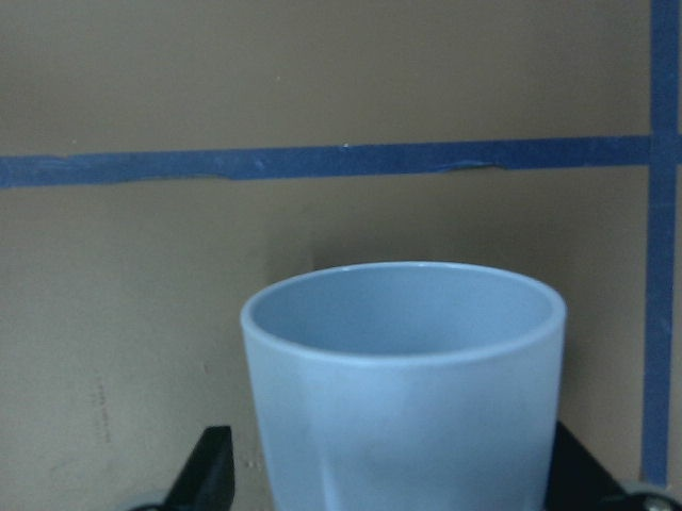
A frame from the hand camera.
Give me the depth of the surface at x=646, y=232. Reply in plain English.
167 millimeters or so.
Taking depth into account, what's the distance between the surface at x=303, y=221 and the surface at x=51, y=395? Reply in plain English.
Around 102 millimeters.
Can you tell how far the surface at x=663, y=249 is from the camera? Reply in plain English.
I'd say 168 millimeters.
Guess how far the surface at x=51, y=395 is from the lens. Reply in plain English.
Depth: 163 millimeters.
what depth is the surface at x=439, y=241 at
Reply in plain English.
Roughly 164 millimeters from the viewpoint.
